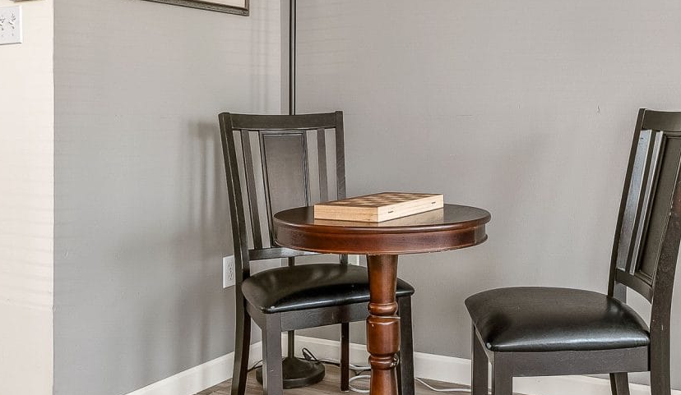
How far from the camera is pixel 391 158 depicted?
9.75 ft

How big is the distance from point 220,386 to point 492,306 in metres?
1.33

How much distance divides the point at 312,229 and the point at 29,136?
1.04 m

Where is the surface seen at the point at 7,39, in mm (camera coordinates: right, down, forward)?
(-984, -472, 2395)

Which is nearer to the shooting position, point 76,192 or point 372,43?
point 76,192

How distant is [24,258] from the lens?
7.90 ft

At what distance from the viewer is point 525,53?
8.74 ft

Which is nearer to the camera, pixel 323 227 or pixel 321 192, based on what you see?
pixel 323 227

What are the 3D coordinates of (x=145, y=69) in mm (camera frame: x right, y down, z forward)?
(-640, -425, 2629)

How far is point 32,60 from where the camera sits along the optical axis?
2356 mm

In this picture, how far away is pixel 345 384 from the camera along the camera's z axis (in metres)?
2.85

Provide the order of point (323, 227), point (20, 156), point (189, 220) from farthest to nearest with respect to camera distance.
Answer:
point (189, 220) > point (20, 156) > point (323, 227)

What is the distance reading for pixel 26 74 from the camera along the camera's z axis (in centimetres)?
237

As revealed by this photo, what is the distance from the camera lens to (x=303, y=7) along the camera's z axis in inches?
124

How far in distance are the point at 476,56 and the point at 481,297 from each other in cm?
101

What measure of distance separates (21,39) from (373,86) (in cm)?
124

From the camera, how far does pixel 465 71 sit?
2791mm

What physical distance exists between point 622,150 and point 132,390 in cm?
181

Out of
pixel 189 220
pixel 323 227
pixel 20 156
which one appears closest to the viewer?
pixel 323 227

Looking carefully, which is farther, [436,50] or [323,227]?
[436,50]

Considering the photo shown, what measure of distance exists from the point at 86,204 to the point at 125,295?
344 millimetres

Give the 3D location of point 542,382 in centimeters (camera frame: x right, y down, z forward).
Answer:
(71, 65, 267)

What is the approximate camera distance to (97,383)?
2513mm
